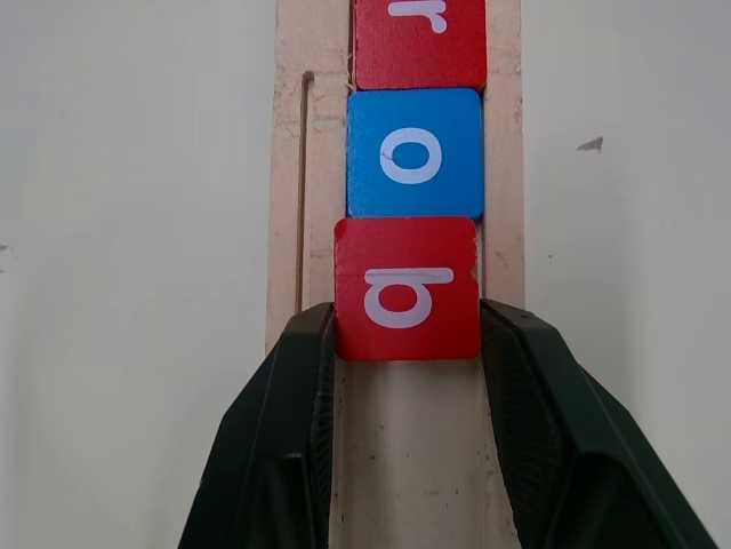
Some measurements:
[INFO] the red block at (407, 305) measured width (meters): 0.030
